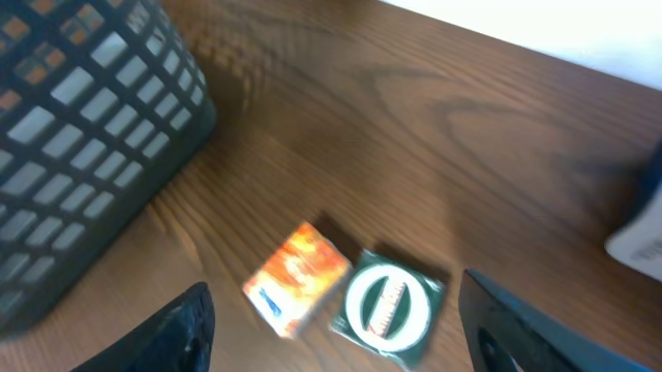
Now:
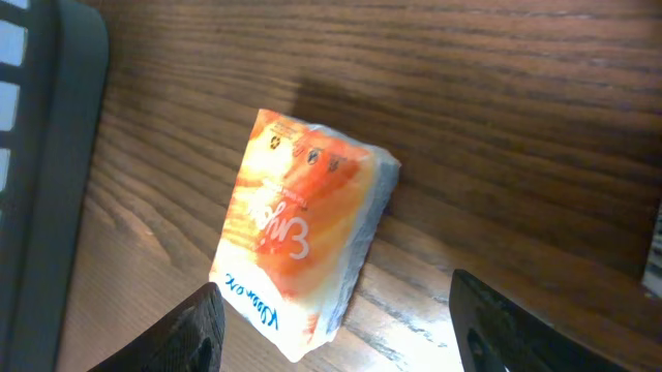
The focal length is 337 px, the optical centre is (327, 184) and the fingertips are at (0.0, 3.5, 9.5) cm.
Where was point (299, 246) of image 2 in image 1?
[306, 287]
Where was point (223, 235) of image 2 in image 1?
[265, 268]
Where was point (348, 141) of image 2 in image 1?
[339, 253]
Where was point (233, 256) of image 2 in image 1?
[268, 280]
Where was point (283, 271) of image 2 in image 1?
[295, 295]
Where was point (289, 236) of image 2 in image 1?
[302, 281]
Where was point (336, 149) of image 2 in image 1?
[334, 255]
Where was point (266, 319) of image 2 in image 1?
[275, 314]
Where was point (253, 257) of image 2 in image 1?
[281, 284]
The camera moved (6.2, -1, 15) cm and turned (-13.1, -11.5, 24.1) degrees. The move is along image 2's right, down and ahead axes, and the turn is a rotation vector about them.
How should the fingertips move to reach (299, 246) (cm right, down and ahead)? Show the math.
Match in image 1: (306, 287)
Lens distortion: small
Without the rotation = (306, 287) rotated by (13.1, 11.5, -24.1) degrees = (399, 196)
Parallax in x = 399 - 299 = 100 px
Pixels from centre = 399 - 327 = 72 px
Depth = (focal length × move right - pixels from centre × move ahead) / parallax = (337 × 6.2 - 72 × 15) / 100 = (2089.4 - 1080) / 100 = 1009.4 / 100 = 10.1 cm
Right of the camera = (x - centre x) × depth / focal length = (299 - 327) × 10.1 / 337 = -0.8 cm
Down from the camera = (y - centre y) × depth / focal length = (246 - 184) × 10.1 / 337 = 1.9 cm
From the fingertips = (right, down, depth) - fingertips = (-0.8, 1.9, 10.1) - (0.0, 3.5, 9.5) = (-0.8, -1.6, 0.6) cm
Between the fingers? maybe
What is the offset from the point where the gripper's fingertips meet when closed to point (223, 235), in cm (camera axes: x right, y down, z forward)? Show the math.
Match in image 1: (265, 268)
Lens distortion: small
Without the rotation = (265, 268) rotated by (13.1, 11.5, -24.1) degrees = (355, 194)
Parallax in x = 355 - 223 = 132 px
Pixels from centre = 355 - 327 = 28 px
Depth = (focal length × move right - pixels from centre × move ahead) / parallax = (337 × 6.2 - 28 × 15) / 132 = (2089.4 - 420) / 132 = 1669.4 / 132 = 12.6 cm
Right of the camera = (x - centre x) × depth / focal length = (223 - 327) × 12.6 / 337 = -3.9 cm
Down from the camera = (y - centre y) × depth / focal length = (235 - 184) × 12.6 / 337 = 1.9 cm
From the fingertips = (right, down, depth) - fingertips = (-3.9, 1.9, 12.6) - (0.0, 3.5, 9.5) = (-3.9, -1.6, 3.1) cm
Between the fingers? no
